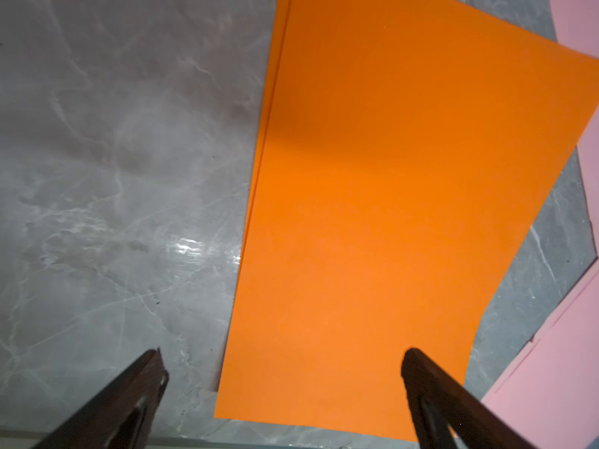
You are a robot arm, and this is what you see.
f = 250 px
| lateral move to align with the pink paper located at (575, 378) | 31.5 cm to the right |
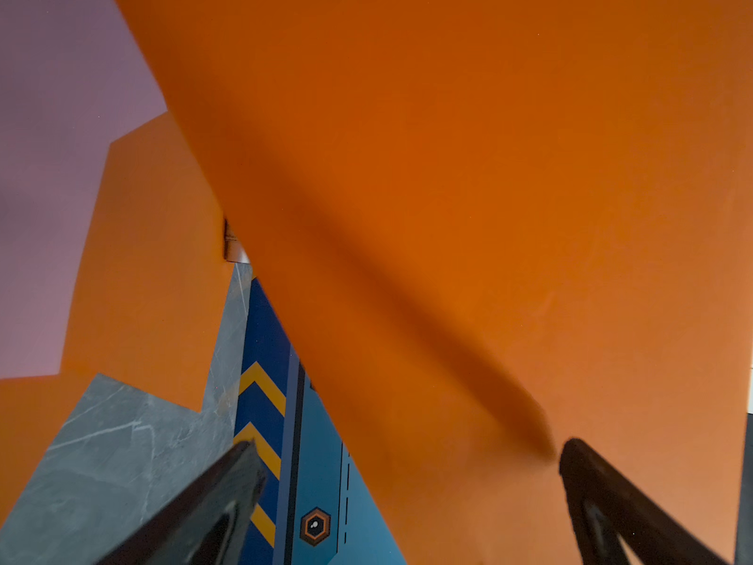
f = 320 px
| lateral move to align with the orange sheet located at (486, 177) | 2.0 cm to the right |
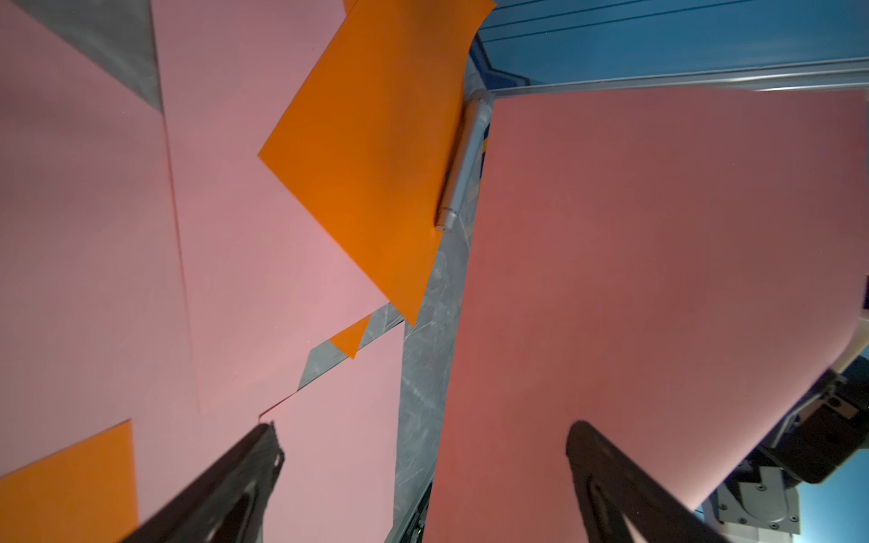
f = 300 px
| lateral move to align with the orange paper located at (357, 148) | 5.8 cm to the left |
